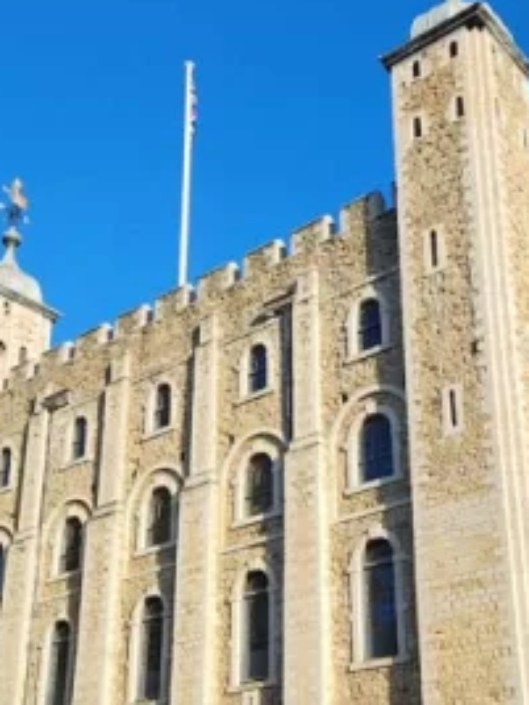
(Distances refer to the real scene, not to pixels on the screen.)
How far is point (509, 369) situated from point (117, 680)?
13.9 m

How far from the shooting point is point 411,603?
71.1 feet

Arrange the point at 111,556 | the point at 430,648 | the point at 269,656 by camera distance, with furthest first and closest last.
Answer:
1. the point at 111,556
2. the point at 269,656
3. the point at 430,648

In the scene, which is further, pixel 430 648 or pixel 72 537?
pixel 72 537

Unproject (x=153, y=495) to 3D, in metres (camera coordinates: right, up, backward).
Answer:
(-3.21, -4.18, -29.75)

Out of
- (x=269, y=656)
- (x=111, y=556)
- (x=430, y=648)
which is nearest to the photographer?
(x=430, y=648)

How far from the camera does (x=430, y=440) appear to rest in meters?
22.4

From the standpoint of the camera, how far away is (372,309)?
26.0 metres

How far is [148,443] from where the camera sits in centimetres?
3042

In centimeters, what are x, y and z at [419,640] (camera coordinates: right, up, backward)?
(323, -599, -2073)

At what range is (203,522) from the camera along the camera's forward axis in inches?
1060

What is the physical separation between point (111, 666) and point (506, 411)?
13440mm

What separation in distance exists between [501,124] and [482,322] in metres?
5.97

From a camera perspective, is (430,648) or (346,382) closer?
(430,648)

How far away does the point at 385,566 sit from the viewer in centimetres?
2282

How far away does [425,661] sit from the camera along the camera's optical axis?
2029 cm

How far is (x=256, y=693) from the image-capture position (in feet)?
78.1

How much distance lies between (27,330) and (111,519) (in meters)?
12.3

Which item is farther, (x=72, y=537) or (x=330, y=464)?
(x=72, y=537)

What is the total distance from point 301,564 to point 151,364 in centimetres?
1024

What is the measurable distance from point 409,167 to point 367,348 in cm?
457

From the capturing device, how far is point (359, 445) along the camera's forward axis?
24.6 meters

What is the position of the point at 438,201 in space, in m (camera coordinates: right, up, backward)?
(4.15, 3.56, -24.86)
